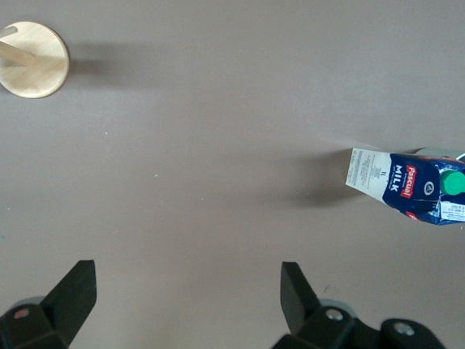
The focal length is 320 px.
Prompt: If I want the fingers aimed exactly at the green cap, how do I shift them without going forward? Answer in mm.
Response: right 315, then up 21

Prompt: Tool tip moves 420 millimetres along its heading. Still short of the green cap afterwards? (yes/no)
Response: no

